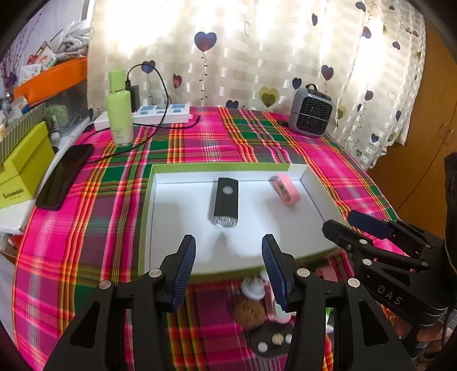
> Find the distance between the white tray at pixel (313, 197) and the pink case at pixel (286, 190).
2.1 inches
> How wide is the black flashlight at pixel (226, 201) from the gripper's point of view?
1.1 inches
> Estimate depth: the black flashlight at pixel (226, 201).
8.1 inches
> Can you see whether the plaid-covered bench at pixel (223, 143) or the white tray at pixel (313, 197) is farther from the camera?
The plaid-covered bench
